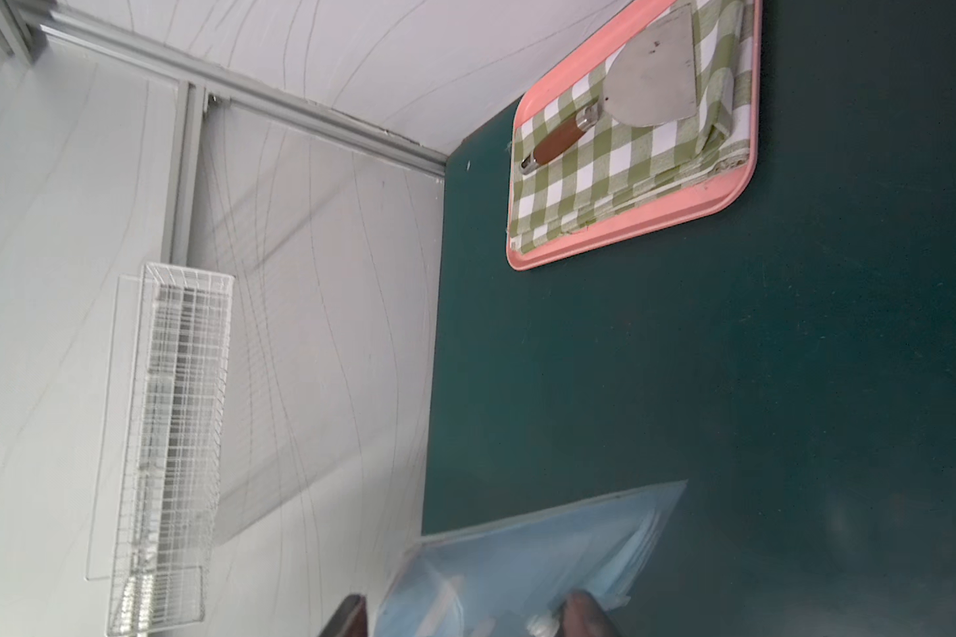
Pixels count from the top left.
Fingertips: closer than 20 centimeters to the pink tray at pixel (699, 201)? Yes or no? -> no
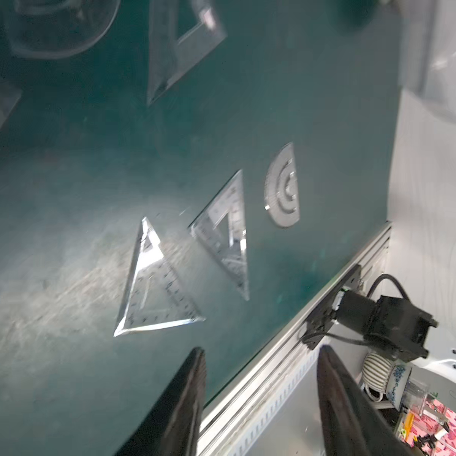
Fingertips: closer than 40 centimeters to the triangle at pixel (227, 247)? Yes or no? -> yes
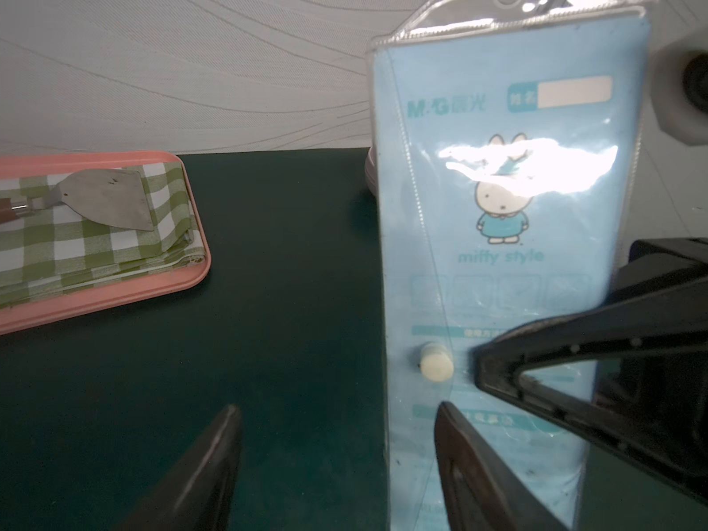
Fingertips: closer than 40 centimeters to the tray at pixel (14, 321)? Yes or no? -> yes
